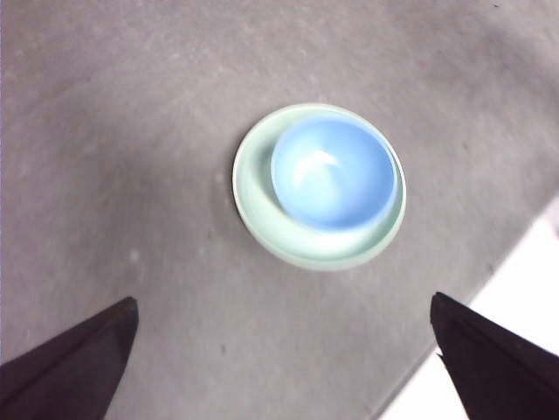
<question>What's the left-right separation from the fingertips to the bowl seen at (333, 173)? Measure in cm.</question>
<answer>5.5 centimeters to the right</answer>
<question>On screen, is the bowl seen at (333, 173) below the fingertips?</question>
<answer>no</answer>
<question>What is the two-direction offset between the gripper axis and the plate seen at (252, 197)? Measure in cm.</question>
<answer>3.9 centimeters to the left / 7.1 centimeters down</answer>
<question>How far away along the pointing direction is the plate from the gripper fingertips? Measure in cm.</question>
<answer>31.8 centimeters</answer>
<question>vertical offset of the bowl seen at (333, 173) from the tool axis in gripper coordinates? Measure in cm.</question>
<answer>5.2 centimeters down</answer>
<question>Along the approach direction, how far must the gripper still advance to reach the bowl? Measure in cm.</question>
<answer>34.9 centimeters</answer>
